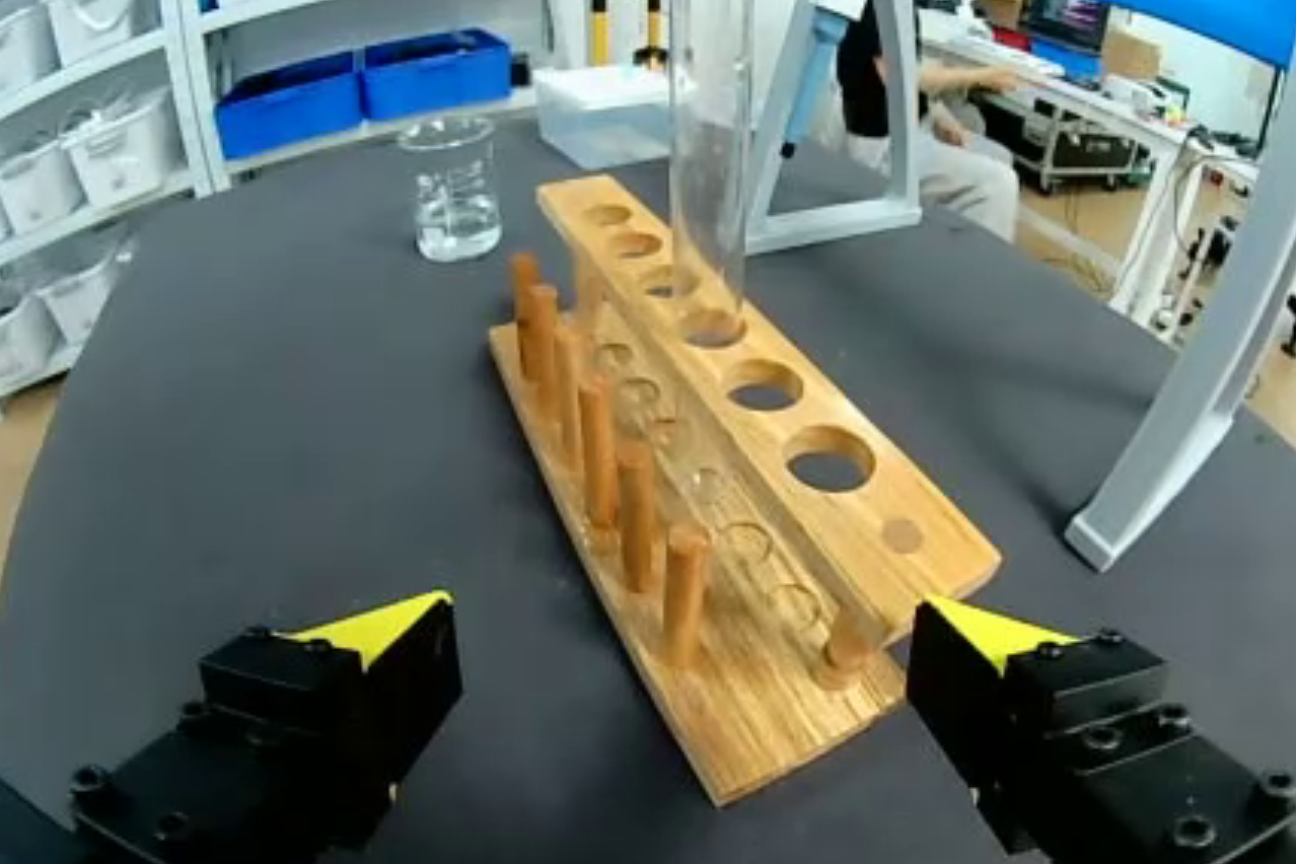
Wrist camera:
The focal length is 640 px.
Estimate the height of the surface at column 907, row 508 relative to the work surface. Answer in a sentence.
Relative to the work surface, the height of the surface at column 907, row 508 is 3.4 inches.
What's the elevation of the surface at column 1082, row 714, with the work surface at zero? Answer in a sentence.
Measured up from the work surface, the surface at column 1082, row 714 is at 4.8 inches.
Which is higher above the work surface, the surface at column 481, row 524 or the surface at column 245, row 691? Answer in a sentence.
The one that's higher is the surface at column 245, row 691.
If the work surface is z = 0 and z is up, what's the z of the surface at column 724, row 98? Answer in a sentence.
Relative to the work surface, the height of the surface at column 724, row 98 is 6.1 inches.
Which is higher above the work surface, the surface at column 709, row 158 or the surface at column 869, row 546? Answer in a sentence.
The one that's higher is the surface at column 709, row 158.
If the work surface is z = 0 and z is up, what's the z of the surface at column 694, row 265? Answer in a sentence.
Relative to the work surface, the height of the surface at column 694, row 265 is 4.3 inches.
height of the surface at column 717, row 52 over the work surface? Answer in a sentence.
Measured up from the work surface, the surface at column 717, row 52 is at 6.6 inches.
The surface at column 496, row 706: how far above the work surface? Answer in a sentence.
The surface at column 496, row 706 is 0.0 inches above the work surface.
